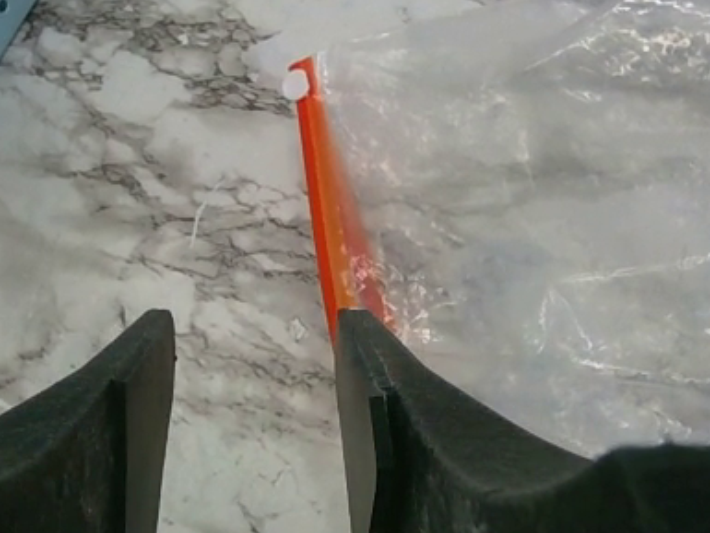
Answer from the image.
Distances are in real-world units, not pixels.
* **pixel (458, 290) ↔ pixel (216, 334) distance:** 11 centimetres
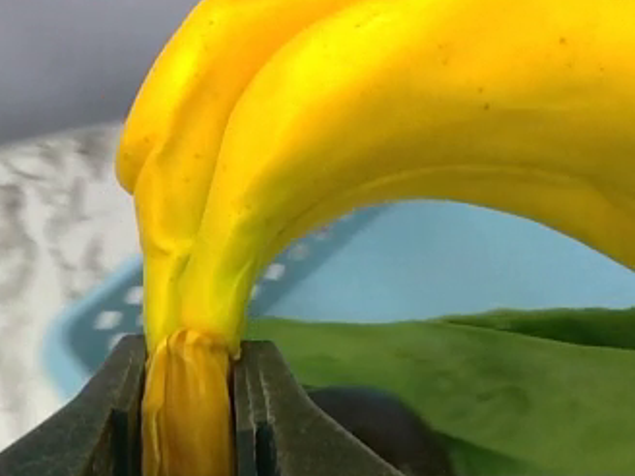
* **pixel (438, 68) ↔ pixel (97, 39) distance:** 35 centimetres
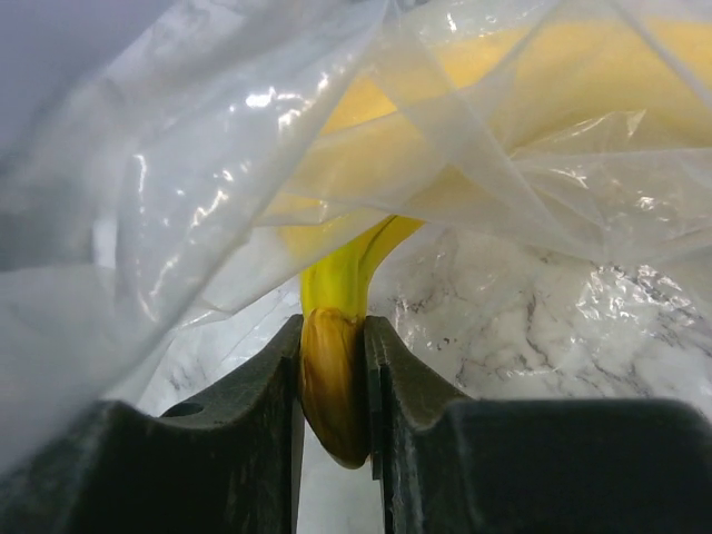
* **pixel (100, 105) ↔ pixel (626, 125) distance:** 36 centimetres
